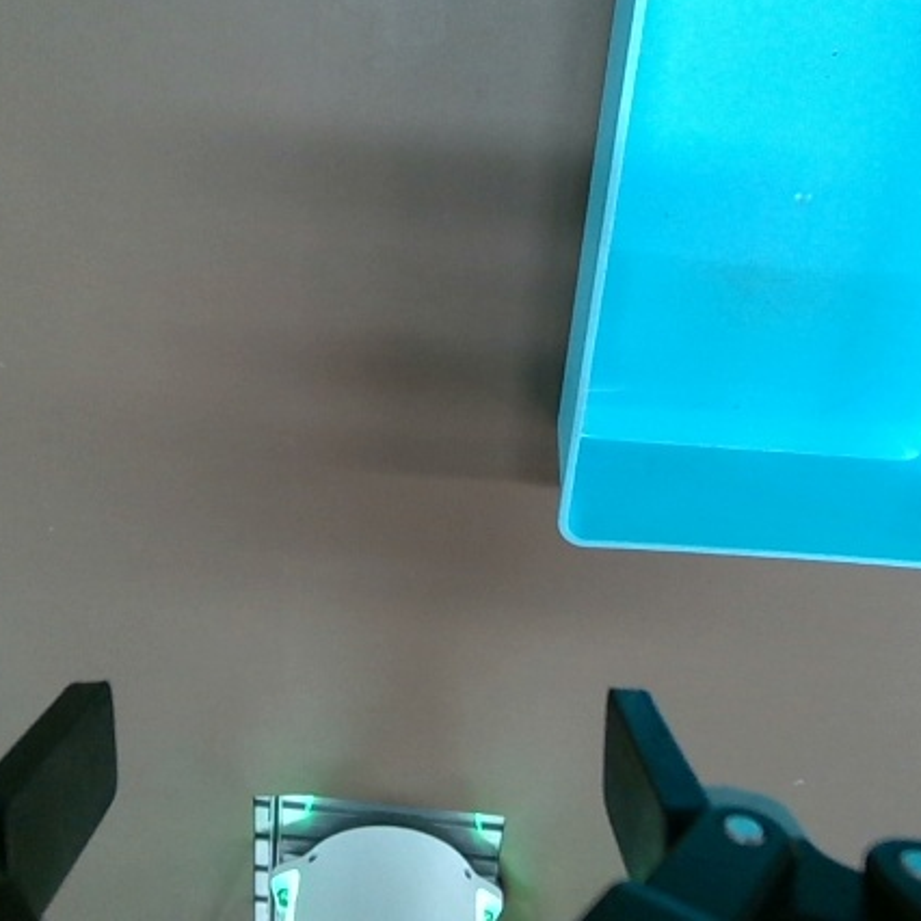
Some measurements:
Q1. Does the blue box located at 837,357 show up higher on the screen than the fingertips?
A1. Yes.

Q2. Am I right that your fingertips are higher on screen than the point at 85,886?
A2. Yes.

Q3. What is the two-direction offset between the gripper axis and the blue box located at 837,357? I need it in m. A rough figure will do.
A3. You'd move 0.25 meters to the right and 0.05 meters up.

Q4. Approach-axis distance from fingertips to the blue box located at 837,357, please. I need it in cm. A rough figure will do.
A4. Close to 31 centimeters.

